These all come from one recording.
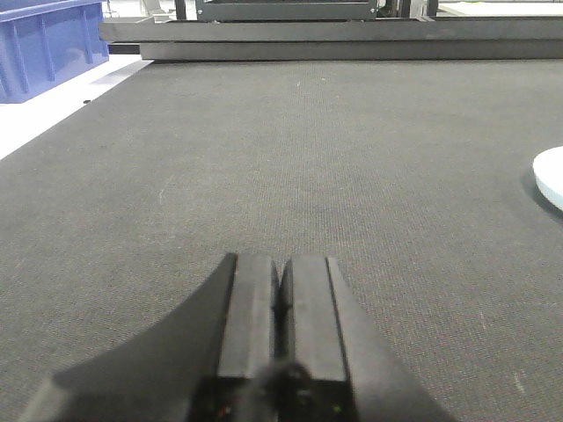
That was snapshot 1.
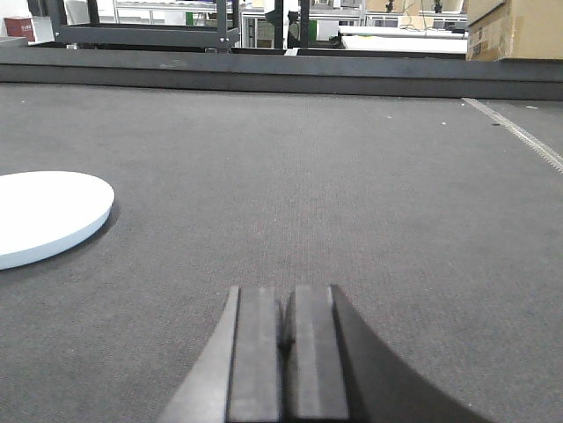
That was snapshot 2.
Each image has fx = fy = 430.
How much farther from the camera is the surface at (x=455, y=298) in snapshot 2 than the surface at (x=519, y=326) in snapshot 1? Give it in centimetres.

7.7 centimetres.

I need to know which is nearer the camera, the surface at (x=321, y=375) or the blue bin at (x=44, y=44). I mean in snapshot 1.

The surface at (x=321, y=375).

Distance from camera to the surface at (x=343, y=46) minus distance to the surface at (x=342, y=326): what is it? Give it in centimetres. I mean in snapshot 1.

89.2 centimetres.

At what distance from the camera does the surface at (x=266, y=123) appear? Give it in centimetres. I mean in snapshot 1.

62.0 centimetres.

